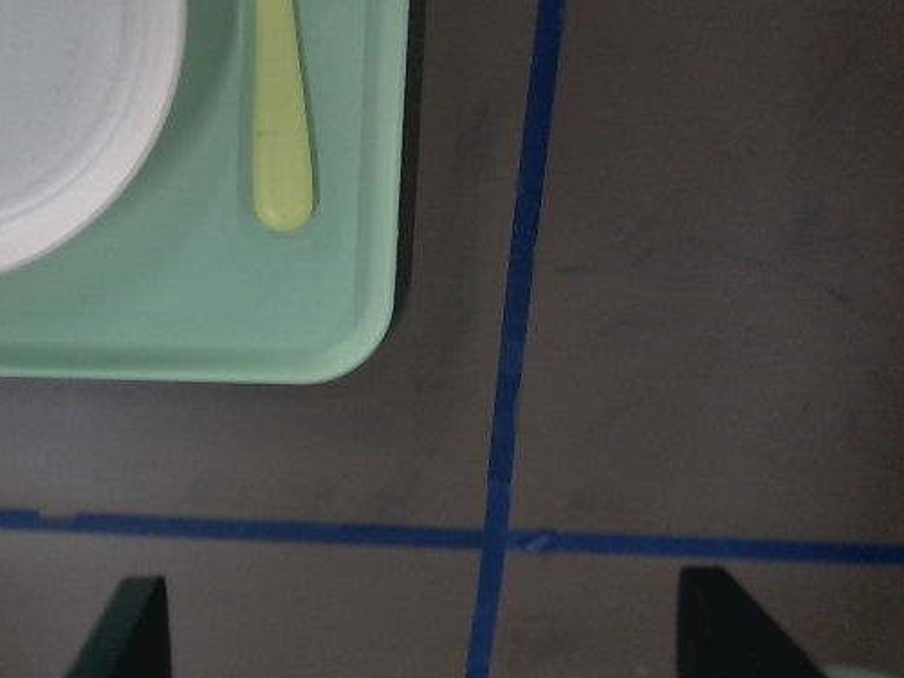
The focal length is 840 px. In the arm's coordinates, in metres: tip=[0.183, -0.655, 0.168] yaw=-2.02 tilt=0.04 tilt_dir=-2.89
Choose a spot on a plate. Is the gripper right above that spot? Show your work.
Plate: pixel (24, 2)
Going straight down, the gripper lands at: (377, 376)
Error right in the image ≈ -0.122 m
Error up in the image ≈ 0.143 m
Image right, in the arm's axes = (cos(yaw), sin(yaw)) = (cos(-2.02), sin(-2.02)) = (-0.434, -0.901)
Image up, in the arm's axes = (-sin(yaw), cos(yaw)) = (0.901, -0.434)
Move = error right × image right + error up × image up = -0.122 × (-0.434, -0.901) + 0.143 × (0.901, -0.434) = (0.182, 0.048) m
Goal = tip + move = (0.183, -0.655) + (0.182, 0.048) = (0.365, -0.607) m
Distance to move = √(0.182² + 0.048²) = 0.188 m
Lined up (within 0.02 m)? 0.188 ≥ 0.02, so no
